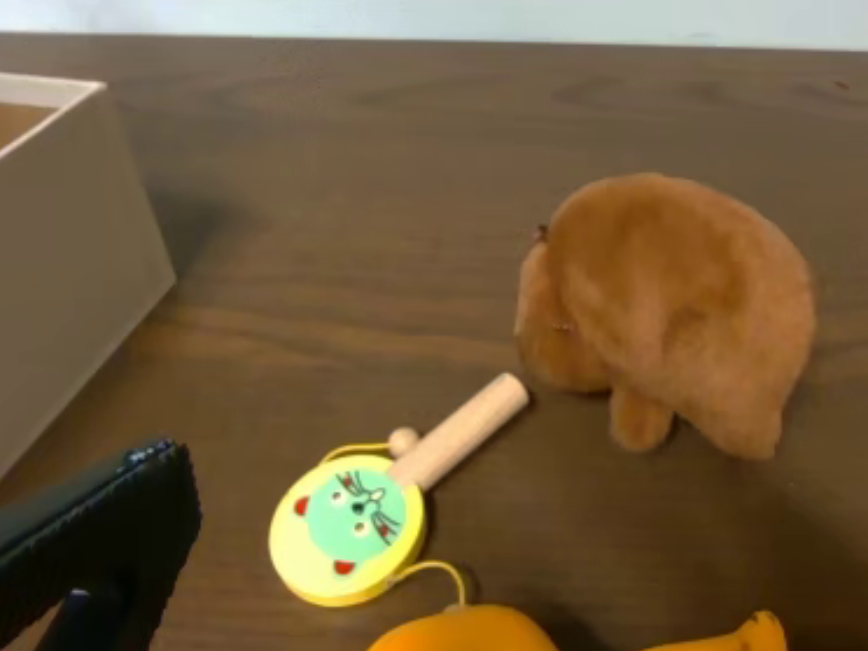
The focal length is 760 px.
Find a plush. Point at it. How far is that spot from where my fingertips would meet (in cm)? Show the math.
Where the fingertips would meet: pixel (542, 508), depth ≈ 9.5 cm
Plush: pixel (668, 302), depth ≈ 24.5 cm
Forward = object depth − fingertip depth = 24.5 − 9.5 = 15.0 cm
Right of the fingertips ≈ 4.1 cm
Down from the fingertips ≈ -1.2 cm
Straight-line distance = √(forward² + right² + down²) = √(15.0² + 4.1² + (-1.2)²) = 15.6 cm
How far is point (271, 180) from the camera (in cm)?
42.8
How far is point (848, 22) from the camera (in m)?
0.575
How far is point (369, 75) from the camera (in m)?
0.542
